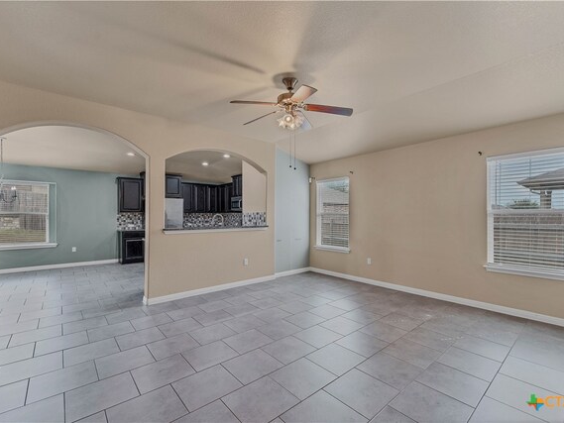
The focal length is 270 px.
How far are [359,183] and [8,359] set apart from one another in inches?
205

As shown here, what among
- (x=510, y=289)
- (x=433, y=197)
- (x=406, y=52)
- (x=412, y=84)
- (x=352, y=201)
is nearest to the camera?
(x=406, y=52)

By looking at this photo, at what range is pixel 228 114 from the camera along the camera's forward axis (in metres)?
3.84

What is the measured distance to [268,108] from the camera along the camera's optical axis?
367 centimetres

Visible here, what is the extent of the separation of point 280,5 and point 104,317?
390cm

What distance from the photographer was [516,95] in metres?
2.81

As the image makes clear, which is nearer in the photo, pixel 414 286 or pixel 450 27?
pixel 450 27

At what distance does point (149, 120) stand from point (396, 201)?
4.15 metres

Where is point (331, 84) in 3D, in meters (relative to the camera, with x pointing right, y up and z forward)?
(0.54, 1.35, 2.87)

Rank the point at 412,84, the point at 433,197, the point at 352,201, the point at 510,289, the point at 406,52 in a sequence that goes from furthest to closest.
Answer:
the point at 352,201 > the point at 433,197 > the point at 510,289 > the point at 412,84 > the point at 406,52

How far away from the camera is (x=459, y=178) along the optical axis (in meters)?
3.90

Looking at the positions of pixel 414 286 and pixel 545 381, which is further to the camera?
pixel 414 286

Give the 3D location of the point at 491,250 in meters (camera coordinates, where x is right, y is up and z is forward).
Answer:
(2.90, -0.54, 3.62)

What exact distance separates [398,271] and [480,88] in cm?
301

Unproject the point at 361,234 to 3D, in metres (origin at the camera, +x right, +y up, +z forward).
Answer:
(1.58, -0.45, 5.27)

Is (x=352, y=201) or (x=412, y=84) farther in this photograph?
(x=352, y=201)

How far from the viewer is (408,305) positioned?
385cm

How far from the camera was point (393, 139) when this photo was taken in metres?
4.34

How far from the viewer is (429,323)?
3211 millimetres

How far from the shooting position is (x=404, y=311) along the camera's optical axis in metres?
3.62

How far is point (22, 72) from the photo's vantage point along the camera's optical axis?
9.20ft

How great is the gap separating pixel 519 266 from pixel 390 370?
250 centimetres

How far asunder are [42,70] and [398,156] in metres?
4.81
